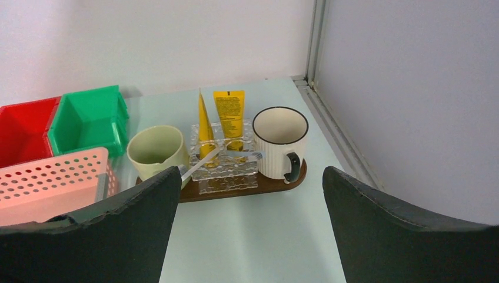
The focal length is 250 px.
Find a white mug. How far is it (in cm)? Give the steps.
Position in the image: (279, 123)
Edge pixels: (272, 178), (283, 106)
Size in the image = √((283 - 272)² + (178 - 106)²) = 73 px
Real size ≈ 12.2 cm
Depth = focal length × real size / size in the image = 250 × 12.2 / 73 = 41.8 cm
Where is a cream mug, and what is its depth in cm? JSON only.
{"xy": [156, 150], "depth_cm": 43.8}
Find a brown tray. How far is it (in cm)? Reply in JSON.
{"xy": [269, 185], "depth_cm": 44.1}
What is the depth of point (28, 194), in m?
0.45
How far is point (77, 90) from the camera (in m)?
0.68
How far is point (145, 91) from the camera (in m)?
0.72
